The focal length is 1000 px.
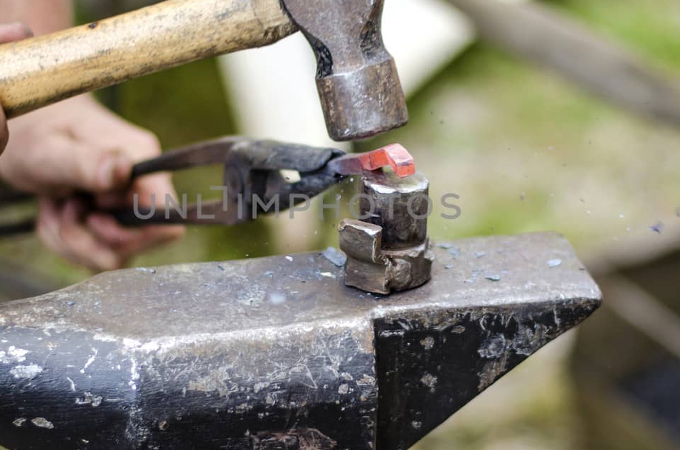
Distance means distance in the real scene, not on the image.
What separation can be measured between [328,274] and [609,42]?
175cm

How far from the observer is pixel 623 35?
15.7ft

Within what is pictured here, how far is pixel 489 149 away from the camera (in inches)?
165

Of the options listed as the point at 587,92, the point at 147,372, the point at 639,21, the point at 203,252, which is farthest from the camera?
the point at 639,21

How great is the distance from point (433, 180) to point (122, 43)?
2.94m

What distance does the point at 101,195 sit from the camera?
1514mm

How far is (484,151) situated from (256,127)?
3.36ft

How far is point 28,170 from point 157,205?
0.66 ft

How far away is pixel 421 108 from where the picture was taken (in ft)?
14.8

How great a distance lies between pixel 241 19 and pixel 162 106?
126 inches

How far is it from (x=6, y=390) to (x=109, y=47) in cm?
39

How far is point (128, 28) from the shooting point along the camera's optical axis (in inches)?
42.4

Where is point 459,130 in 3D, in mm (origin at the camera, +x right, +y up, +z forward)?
(511, 407, 4301)

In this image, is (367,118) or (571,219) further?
(571,219)

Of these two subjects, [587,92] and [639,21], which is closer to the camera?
[587,92]

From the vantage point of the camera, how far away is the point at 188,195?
67.9 inches

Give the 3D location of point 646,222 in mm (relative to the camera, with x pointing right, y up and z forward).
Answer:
(1125, 11, 3718)

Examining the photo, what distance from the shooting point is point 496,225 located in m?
3.66

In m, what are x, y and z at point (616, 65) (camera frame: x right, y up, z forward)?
(0.68, 0.39, 2.48)

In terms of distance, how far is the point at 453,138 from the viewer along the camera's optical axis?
13.9 feet

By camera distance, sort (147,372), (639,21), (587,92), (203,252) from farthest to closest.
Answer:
(639,21)
(203,252)
(587,92)
(147,372)

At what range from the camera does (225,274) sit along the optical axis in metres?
1.07

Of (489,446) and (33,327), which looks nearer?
(33,327)
